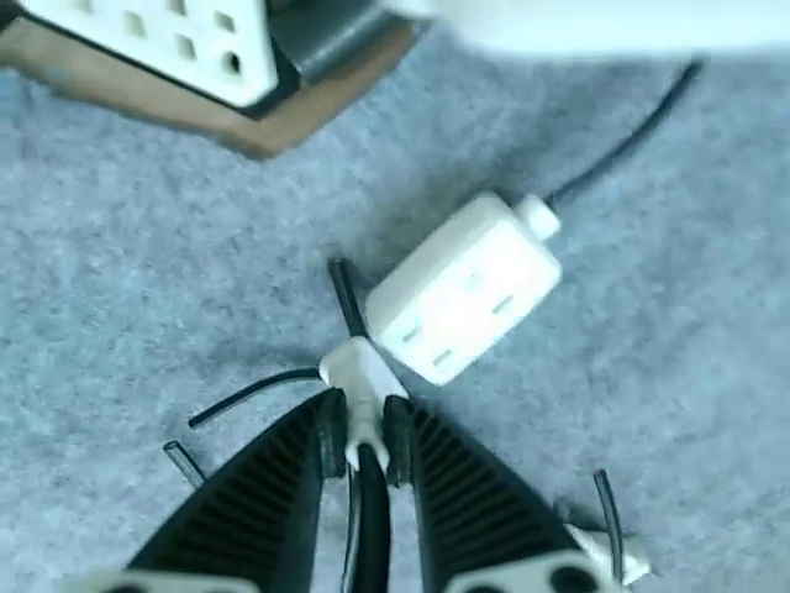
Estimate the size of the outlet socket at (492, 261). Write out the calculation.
True size ≈ 5.9 cm
Edge pixels: (391, 354), (548, 211)
Size in pixels = √((548 − 391)² + (354 − 211)²) = 212 px
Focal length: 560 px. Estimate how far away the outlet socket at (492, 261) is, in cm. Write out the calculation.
Depth = focal length × true size ÷ size in pixels = 560 × 5.9 ÷ 212 = 15.6 cm
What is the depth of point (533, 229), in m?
0.151
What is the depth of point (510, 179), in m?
0.159
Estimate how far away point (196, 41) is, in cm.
12.1
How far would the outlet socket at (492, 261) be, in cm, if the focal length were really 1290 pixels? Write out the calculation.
Depth = focal length × true size ÷ size in pixels = 1290 × 5.9 ÷ 212 = 35.9 cm
